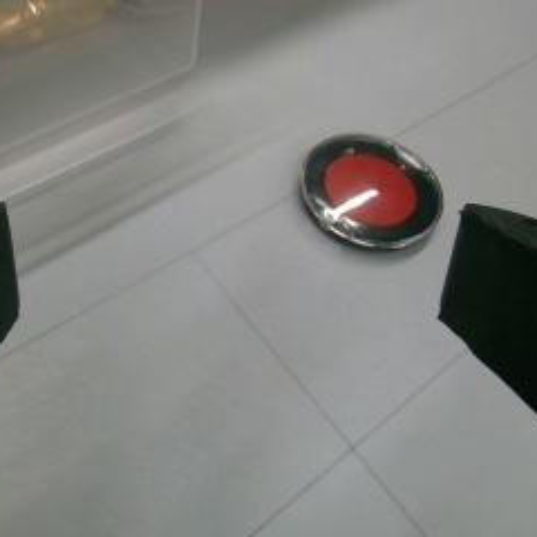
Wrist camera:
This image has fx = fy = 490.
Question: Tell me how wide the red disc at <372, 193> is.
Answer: around 1.5 inches

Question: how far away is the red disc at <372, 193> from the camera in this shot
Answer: around 8.2 inches

